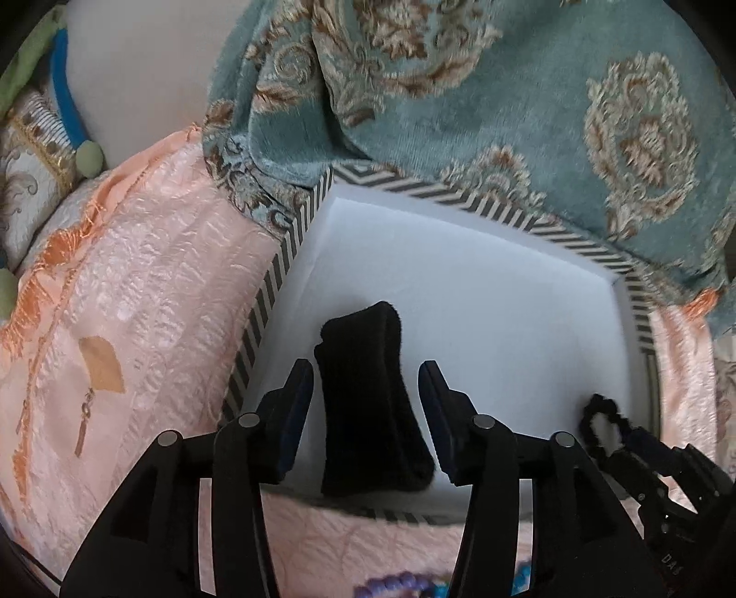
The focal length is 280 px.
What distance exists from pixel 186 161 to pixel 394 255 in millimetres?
246

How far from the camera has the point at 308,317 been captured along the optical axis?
0.183 metres

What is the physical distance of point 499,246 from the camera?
228 millimetres

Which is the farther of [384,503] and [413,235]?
[413,235]

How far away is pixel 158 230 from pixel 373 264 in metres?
0.199

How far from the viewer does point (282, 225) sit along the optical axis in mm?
218

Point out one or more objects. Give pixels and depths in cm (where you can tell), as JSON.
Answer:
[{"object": "peach bedspread", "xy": [137, 299], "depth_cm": 17.5}, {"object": "striped box", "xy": [294, 239], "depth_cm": 18.1}, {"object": "teal patterned blanket", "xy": [506, 115], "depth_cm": 19.5}, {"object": "black fabric band", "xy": [368, 400]}]

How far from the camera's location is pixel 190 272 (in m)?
0.192

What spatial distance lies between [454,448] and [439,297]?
0.139 m

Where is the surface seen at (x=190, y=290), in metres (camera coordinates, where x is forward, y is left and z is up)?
(0.185, 0.130, 0.008)

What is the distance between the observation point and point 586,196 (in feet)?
0.694

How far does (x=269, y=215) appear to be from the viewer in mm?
220

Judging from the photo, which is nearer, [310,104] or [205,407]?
[205,407]

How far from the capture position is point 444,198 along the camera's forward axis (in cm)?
21.6

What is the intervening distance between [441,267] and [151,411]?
0.771 feet

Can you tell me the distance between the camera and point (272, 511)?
12.1 centimetres

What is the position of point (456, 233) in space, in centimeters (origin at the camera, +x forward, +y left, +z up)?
(22.9, -7.8, 5.8)

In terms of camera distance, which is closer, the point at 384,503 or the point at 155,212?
the point at 384,503
